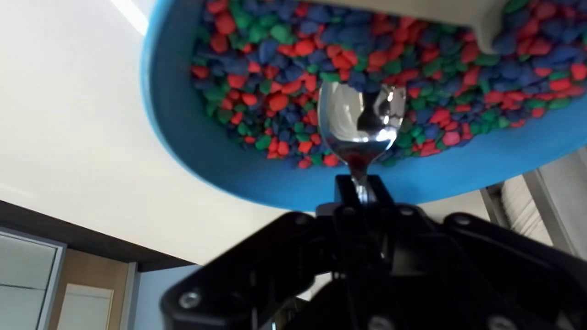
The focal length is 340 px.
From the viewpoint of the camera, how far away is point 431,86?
0.14 metres

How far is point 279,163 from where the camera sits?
0.18 metres

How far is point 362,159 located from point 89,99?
0.16 m

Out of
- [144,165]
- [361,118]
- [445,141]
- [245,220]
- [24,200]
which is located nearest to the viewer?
[361,118]

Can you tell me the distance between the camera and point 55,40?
15.6 centimetres

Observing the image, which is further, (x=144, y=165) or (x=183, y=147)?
(x=144, y=165)

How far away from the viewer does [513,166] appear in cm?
16.4

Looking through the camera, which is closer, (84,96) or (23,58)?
(23,58)

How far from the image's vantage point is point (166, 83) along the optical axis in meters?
0.10

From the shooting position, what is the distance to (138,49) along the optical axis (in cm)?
16.4

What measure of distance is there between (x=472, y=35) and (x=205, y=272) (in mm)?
119

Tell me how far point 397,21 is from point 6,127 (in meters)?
0.24

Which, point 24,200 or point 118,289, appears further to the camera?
point 118,289

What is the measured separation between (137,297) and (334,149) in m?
4.56

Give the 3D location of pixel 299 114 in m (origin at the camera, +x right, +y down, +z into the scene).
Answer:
(0.002, -0.025, 0.165)

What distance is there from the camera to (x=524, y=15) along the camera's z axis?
0.364ft

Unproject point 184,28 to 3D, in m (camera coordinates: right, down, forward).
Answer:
(-0.031, -0.038, 0.092)

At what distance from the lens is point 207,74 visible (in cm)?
11.9

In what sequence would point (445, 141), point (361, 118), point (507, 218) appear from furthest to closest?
point (507, 218), point (445, 141), point (361, 118)

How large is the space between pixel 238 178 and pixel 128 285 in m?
4.47

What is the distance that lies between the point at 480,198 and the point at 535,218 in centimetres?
12.6

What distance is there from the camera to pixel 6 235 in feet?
9.37

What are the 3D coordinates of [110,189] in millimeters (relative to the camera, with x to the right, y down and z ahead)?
(-163, 20, 297)
